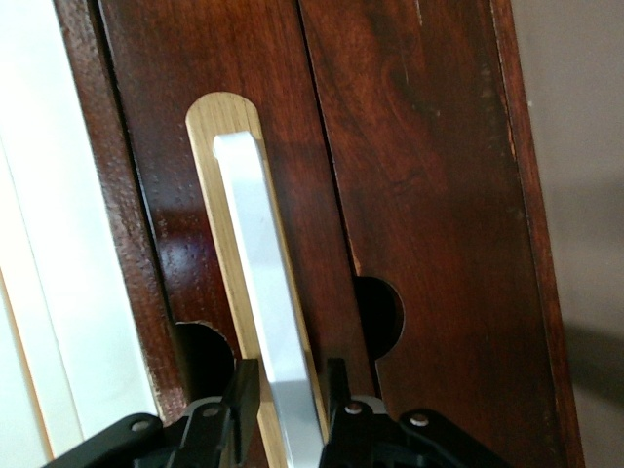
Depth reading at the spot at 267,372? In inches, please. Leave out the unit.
5.4
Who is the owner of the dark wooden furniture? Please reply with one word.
Unknown
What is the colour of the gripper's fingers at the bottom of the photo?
Black
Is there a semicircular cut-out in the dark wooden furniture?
Yes, there is.
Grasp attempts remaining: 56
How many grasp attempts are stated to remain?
There are 56 grasp attempts remaining.
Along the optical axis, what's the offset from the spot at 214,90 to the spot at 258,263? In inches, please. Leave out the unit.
-1.0
